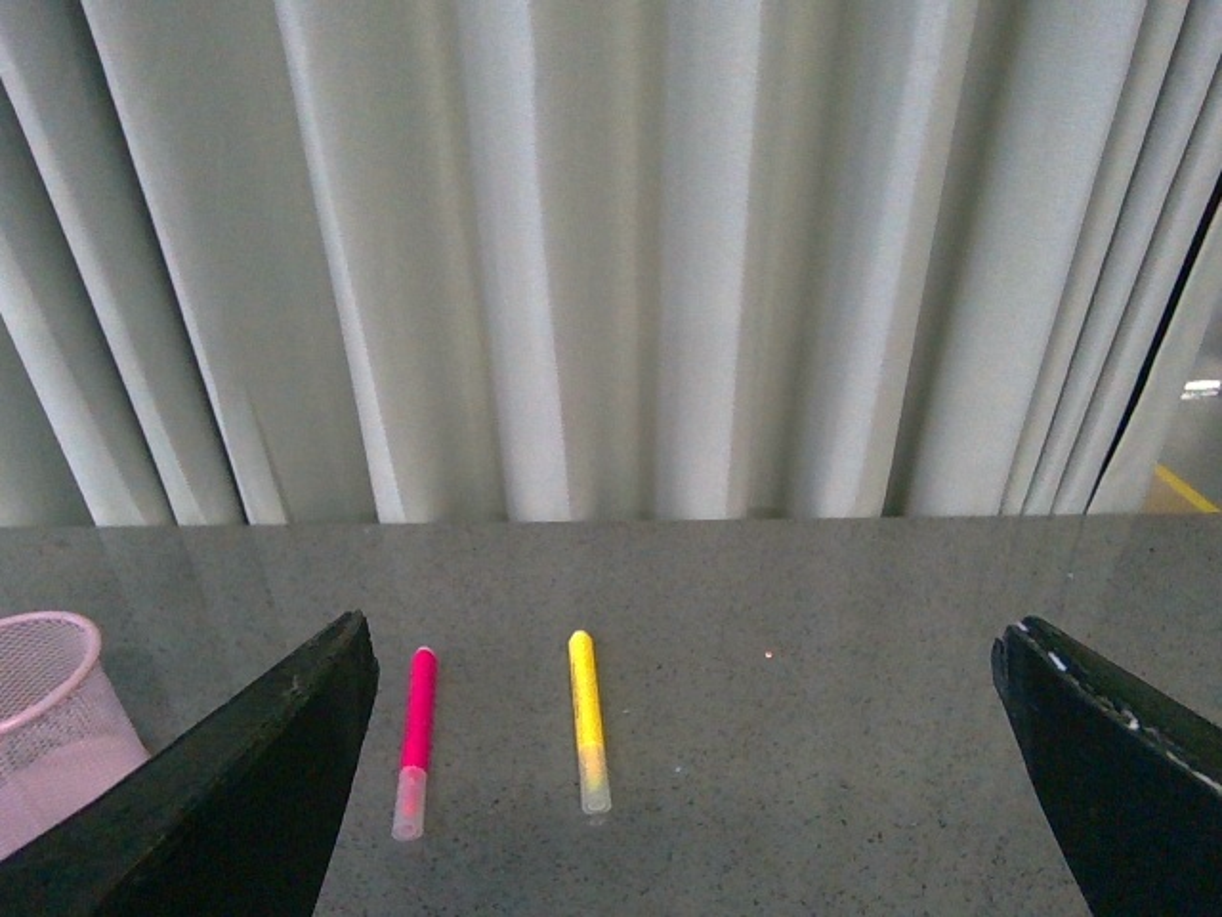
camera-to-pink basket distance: 35.3 cm
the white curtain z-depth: 58.0 cm
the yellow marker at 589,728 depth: 44.5 cm
